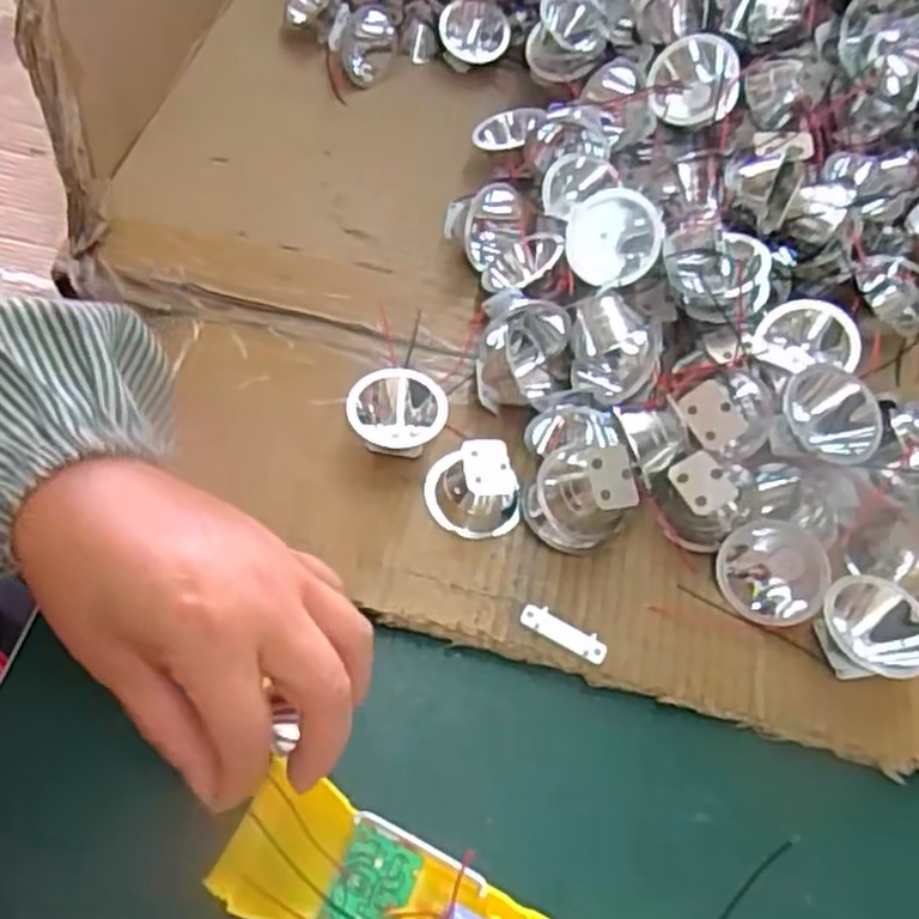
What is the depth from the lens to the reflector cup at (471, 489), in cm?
37.9
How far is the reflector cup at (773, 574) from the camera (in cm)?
36.4
